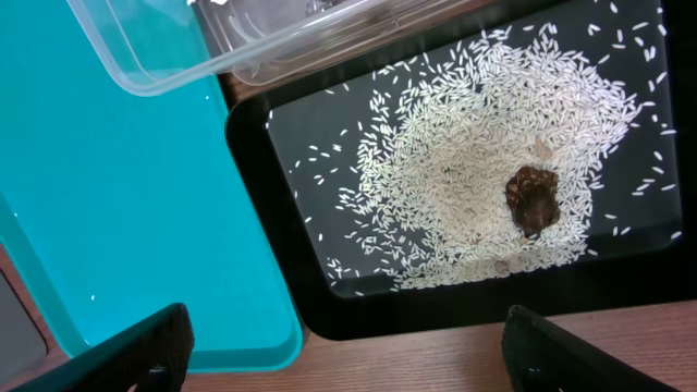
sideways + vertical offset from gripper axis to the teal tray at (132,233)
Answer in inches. left: 8, then down: 4
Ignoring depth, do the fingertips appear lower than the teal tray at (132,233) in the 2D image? yes
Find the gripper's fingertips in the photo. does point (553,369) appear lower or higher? lower
